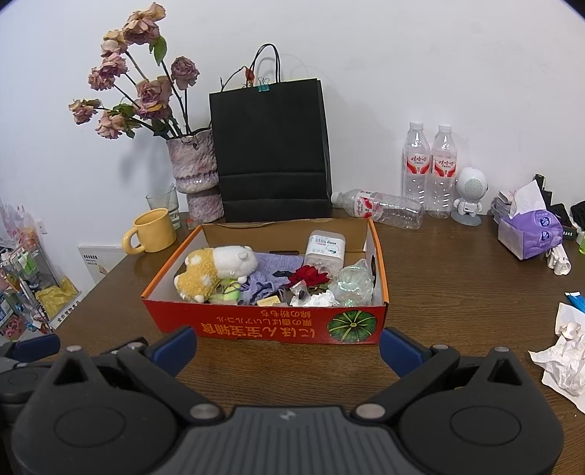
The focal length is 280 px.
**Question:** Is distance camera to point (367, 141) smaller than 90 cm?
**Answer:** Yes

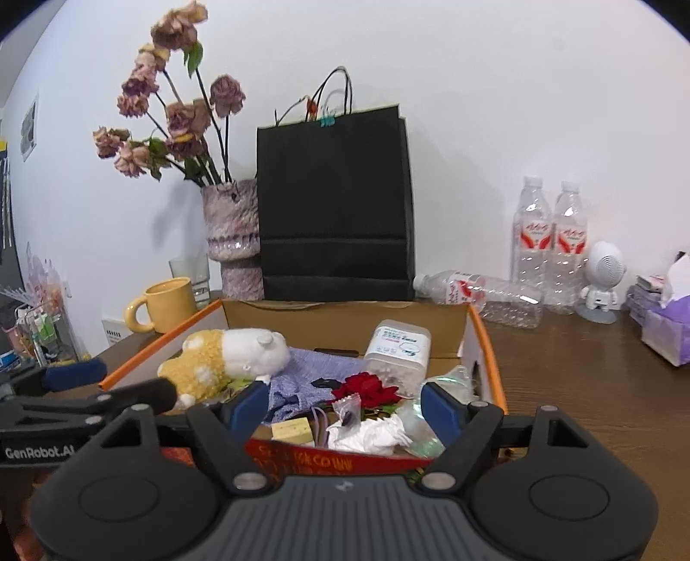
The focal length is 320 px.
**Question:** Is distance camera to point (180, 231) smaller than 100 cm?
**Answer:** Yes

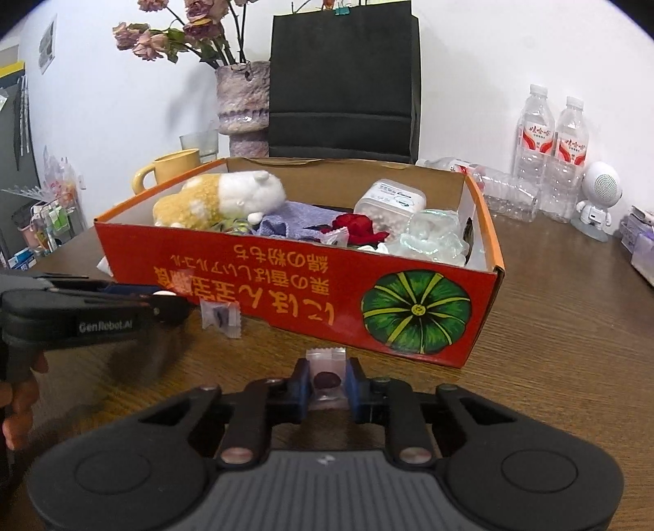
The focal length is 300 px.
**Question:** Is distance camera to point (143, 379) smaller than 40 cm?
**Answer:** Yes

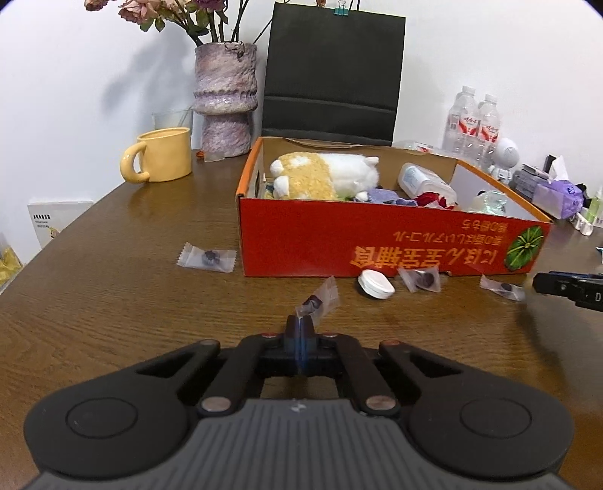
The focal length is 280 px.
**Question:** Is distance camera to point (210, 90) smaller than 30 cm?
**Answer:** No

